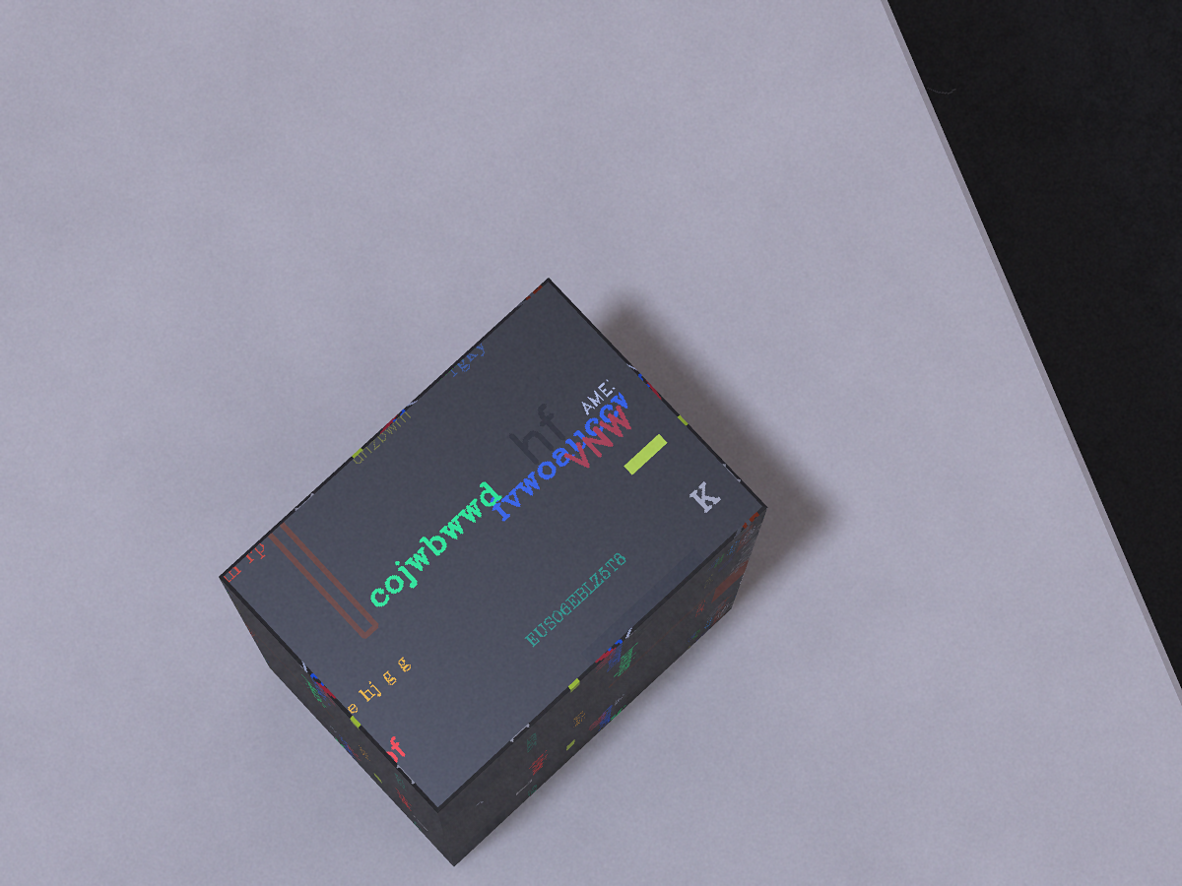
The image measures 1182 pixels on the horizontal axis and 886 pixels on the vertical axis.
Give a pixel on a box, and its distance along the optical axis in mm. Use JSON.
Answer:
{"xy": [498, 570], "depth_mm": 792}

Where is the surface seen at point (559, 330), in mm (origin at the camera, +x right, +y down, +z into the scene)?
(-6, -23, 801)

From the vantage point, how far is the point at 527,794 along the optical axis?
3.043ft

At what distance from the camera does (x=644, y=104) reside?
3.181 feet

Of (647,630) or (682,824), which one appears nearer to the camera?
(647,630)

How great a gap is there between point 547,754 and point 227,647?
10.7cm

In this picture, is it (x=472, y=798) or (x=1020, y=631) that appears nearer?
(x=472, y=798)

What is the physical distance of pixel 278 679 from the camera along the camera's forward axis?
94.2cm

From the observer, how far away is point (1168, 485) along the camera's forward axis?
167.6cm

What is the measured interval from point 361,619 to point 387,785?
10.7 centimetres

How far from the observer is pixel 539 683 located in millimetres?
788

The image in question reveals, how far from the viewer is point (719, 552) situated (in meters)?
0.80

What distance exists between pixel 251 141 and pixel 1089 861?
0.897 ft

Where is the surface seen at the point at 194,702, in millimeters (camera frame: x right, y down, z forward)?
(-97, 63, 941)

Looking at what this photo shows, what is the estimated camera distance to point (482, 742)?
78.5cm

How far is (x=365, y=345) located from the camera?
95.8cm

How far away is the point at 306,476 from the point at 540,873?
0.371 feet

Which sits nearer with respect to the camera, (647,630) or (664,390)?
(647,630)
